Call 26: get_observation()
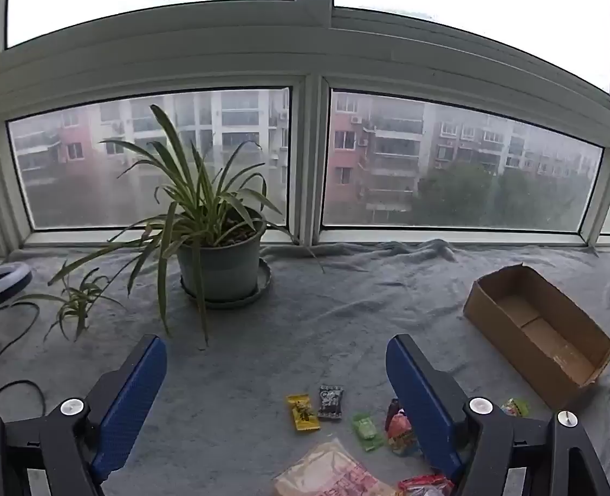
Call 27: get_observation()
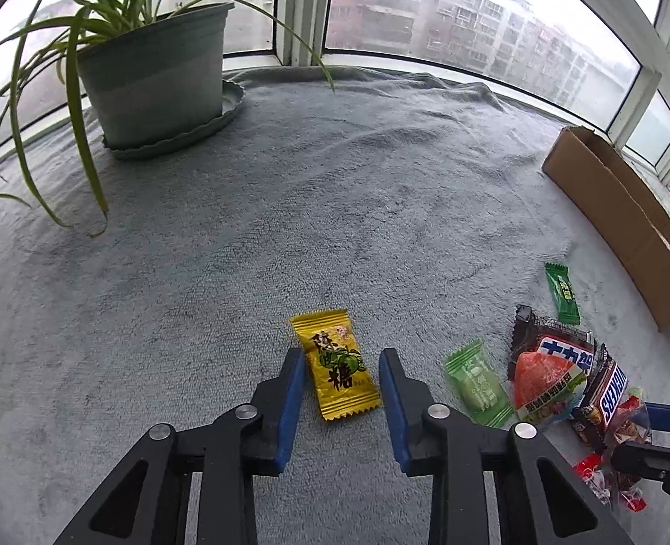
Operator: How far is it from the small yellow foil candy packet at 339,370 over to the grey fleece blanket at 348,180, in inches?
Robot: Straight line: 5.2 inches.
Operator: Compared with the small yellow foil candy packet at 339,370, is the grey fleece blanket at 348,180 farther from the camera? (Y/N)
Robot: Y.
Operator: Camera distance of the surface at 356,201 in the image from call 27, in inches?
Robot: Close to 7.3 inches.
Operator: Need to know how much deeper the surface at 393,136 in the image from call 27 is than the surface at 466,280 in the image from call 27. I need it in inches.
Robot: Estimated 3.0 inches.
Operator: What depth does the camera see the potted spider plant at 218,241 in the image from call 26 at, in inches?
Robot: Around 18.6 inches.
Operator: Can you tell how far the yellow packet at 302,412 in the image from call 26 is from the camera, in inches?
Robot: Looks like 13.6 inches.
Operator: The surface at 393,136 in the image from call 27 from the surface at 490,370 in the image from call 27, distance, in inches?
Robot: It's about 8.0 inches.
